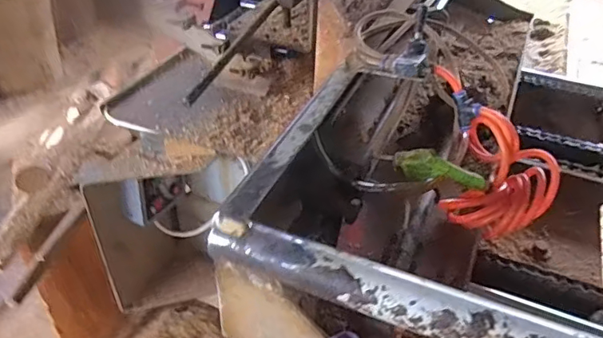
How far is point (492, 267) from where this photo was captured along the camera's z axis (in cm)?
73.5

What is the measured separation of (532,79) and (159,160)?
2.786ft

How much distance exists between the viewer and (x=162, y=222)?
1.214 metres

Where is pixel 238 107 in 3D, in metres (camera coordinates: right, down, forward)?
(-0.133, -0.131, 1.053)

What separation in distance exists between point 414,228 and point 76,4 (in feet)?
7.913

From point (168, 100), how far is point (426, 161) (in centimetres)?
60.8

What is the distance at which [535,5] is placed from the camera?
6.148ft

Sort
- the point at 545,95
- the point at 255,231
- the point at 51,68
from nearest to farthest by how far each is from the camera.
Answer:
the point at 255,231 → the point at 545,95 → the point at 51,68

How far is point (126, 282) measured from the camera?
1.131 metres

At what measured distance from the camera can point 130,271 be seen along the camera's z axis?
44.34 inches

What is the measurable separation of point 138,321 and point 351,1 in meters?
1.107

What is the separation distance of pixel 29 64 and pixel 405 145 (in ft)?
6.461

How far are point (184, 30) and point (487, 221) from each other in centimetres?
68.7

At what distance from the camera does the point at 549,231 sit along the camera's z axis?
862 millimetres

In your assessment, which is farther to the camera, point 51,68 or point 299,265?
point 51,68

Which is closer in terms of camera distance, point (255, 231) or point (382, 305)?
point (382, 305)

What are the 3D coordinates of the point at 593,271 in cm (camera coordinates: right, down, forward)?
(47.0, 16.5, 80.3)

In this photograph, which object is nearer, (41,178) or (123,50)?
(41,178)

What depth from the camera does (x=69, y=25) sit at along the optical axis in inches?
98.83

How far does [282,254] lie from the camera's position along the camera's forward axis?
479 millimetres

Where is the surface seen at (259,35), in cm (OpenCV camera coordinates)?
(-9.7, -31.3, 116.6)

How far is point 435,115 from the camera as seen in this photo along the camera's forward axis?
1027mm

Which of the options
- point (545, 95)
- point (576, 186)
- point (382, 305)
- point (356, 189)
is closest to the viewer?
point (382, 305)
